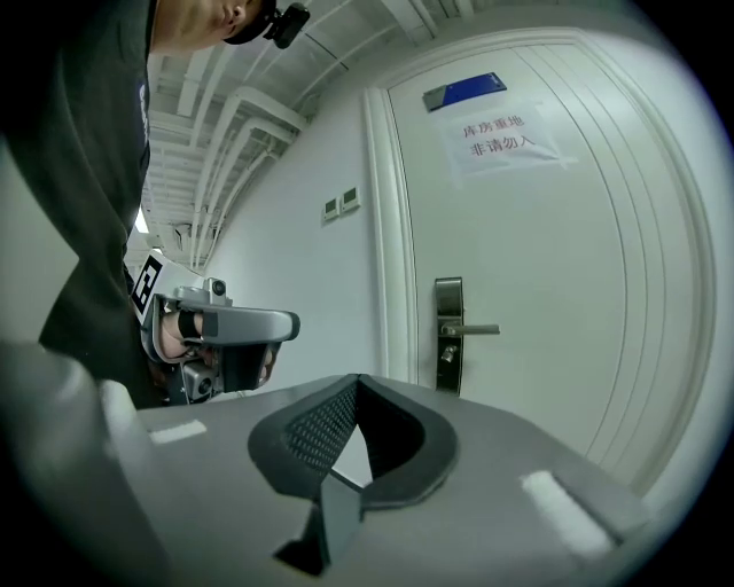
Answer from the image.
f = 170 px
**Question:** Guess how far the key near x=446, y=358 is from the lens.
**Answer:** approximately 43.8 cm

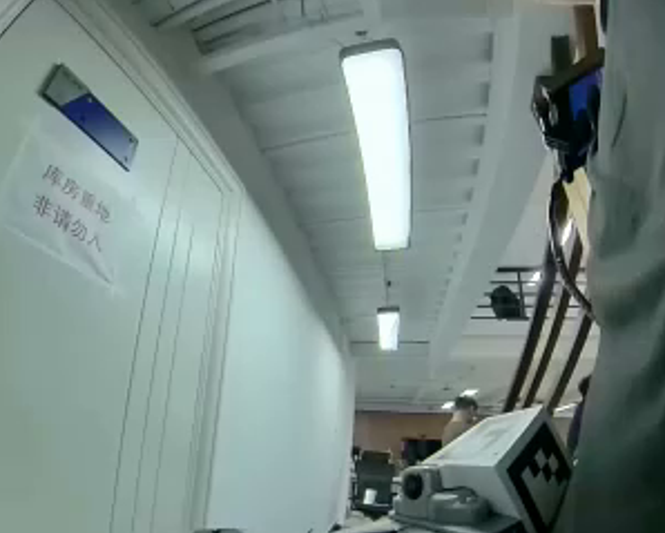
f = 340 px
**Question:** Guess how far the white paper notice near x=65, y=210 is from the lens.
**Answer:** approximately 55.2 cm

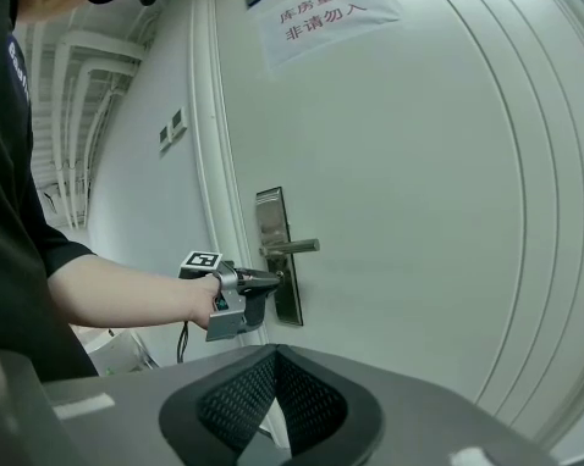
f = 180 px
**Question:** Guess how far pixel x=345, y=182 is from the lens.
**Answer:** approximately 33.7 cm

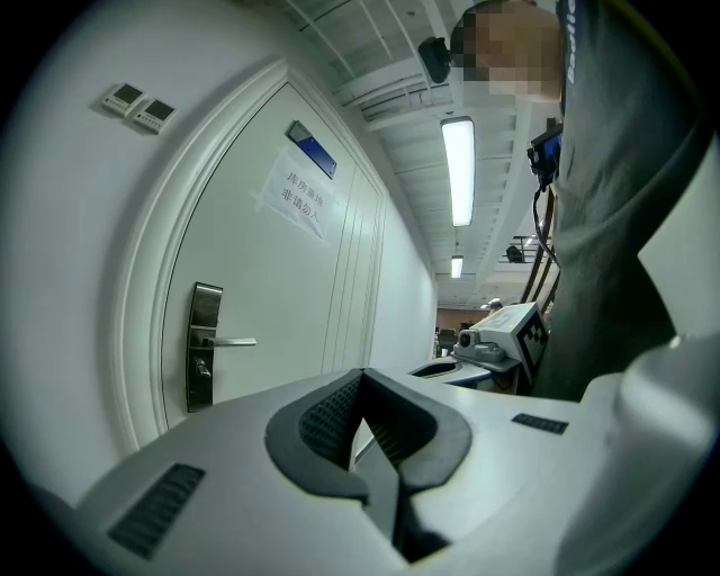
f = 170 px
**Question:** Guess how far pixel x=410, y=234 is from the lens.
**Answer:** approximately 191.7 cm

